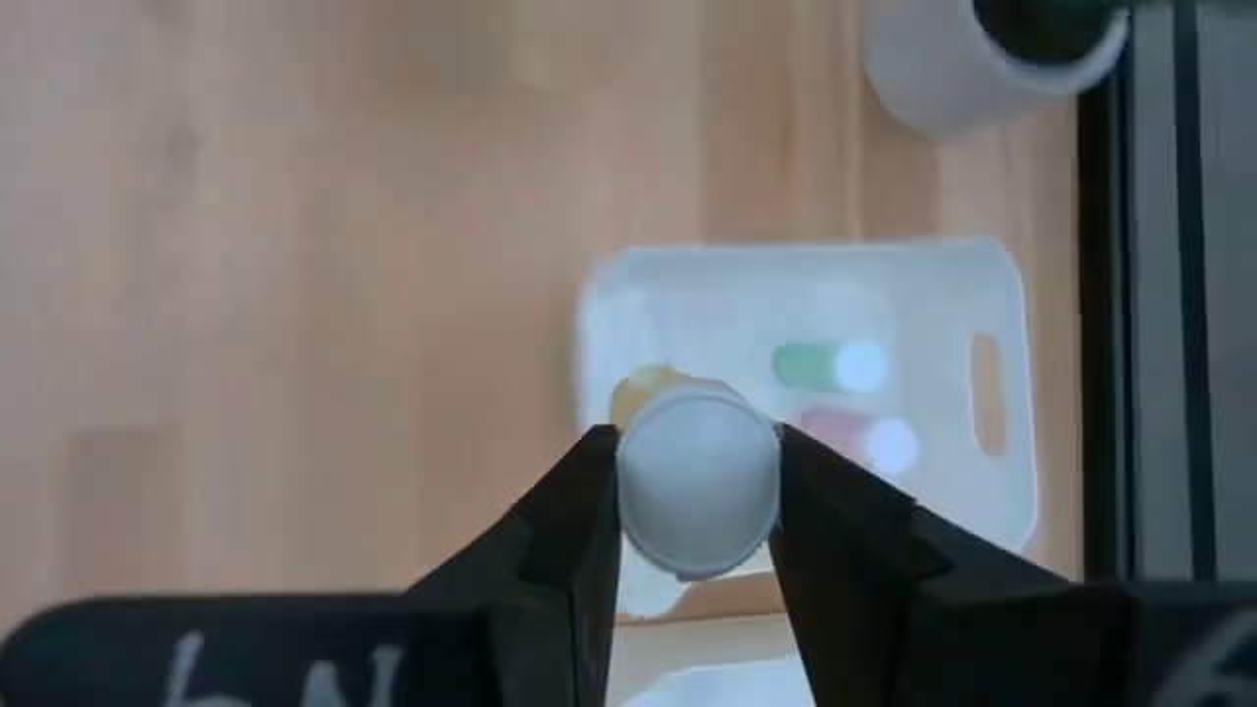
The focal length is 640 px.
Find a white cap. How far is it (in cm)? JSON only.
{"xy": [700, 444], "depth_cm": 9.4}
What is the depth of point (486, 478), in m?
0.30
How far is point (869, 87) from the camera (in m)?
0.35
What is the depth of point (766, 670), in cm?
32.1
